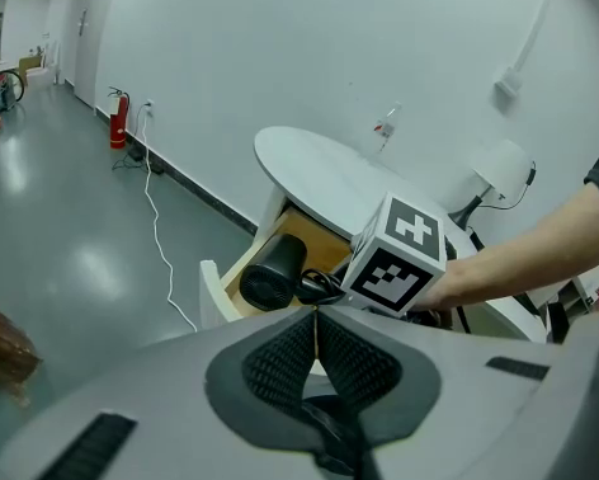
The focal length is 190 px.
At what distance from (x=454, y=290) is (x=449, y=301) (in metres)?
0.014

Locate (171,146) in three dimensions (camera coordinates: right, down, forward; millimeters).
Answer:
(-847, -583, 1044)

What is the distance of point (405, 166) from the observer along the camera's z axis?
26.11 inches

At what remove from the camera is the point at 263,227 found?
55.3cm

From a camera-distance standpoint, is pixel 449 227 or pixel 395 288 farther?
pixel 449 227

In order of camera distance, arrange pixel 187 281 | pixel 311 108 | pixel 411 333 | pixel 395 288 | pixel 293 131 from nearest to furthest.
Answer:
pixel 411 333
pixel 395 288
pixel 293 131
pixel 311 108
pixel 187 281

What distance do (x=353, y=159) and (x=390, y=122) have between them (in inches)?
6.66

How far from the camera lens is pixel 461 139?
20.43 inches

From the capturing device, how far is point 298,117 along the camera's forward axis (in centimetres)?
70.3

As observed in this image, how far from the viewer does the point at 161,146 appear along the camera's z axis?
1.081 meters

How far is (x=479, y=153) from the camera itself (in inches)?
20.26

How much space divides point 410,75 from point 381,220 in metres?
0.730

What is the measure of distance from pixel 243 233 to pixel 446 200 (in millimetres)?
1080

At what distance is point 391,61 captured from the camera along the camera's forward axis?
466mm

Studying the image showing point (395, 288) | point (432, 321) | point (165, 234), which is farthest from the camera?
point (165, 234)

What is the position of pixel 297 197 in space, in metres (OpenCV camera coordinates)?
(-0.003, -0.062, 0.273)

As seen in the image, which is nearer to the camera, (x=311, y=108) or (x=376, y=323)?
(x=376, y=323)

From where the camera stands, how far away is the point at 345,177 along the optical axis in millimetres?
416

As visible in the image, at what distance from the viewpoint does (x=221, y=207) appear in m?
1.134

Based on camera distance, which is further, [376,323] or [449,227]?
[449,227]

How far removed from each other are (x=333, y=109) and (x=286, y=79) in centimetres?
24.3

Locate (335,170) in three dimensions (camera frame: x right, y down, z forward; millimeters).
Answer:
(83, -160, 419)

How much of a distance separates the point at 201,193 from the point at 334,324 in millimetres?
1279
